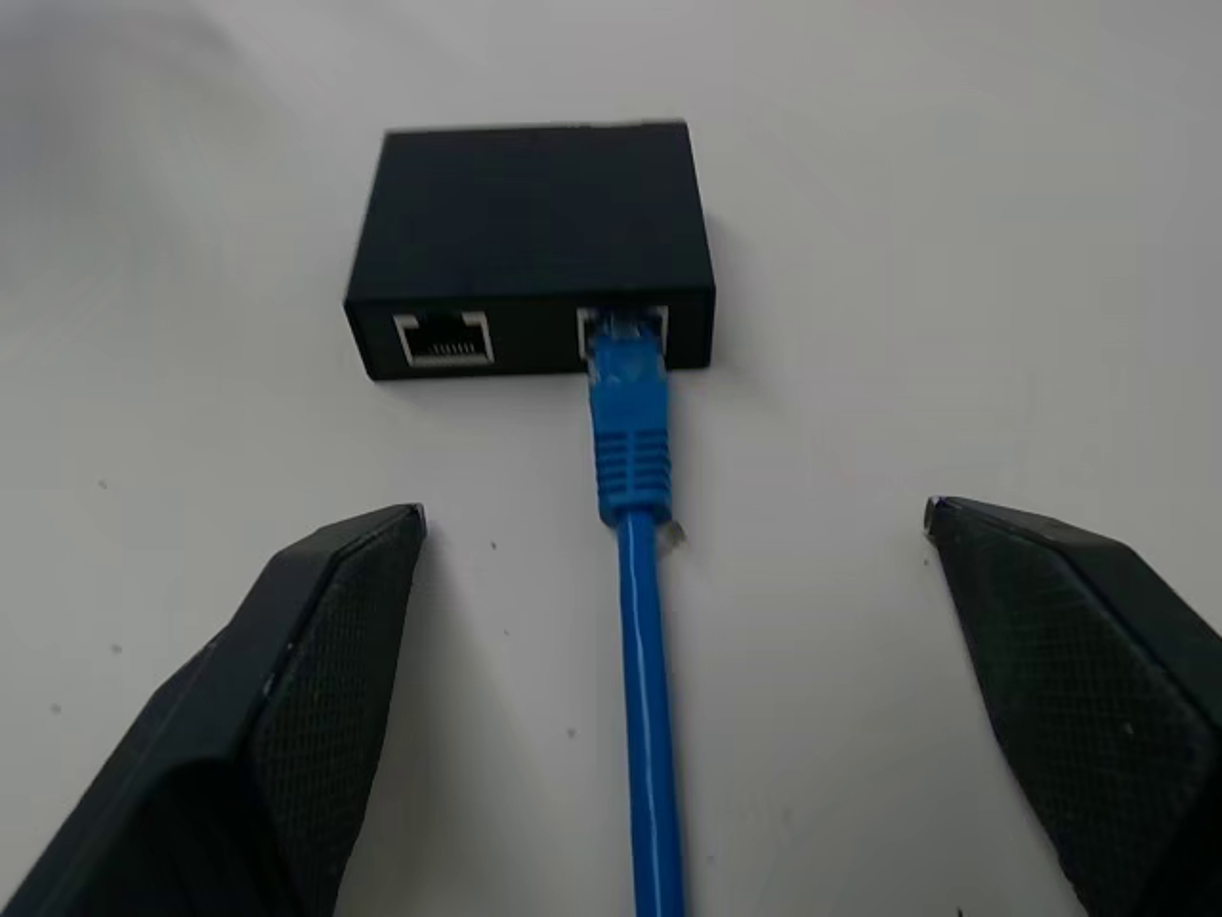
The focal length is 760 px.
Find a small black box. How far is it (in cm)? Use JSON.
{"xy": [506, 234], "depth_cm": 11.4}
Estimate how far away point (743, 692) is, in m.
0.090
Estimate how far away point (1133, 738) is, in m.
0.062
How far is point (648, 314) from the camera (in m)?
0.110
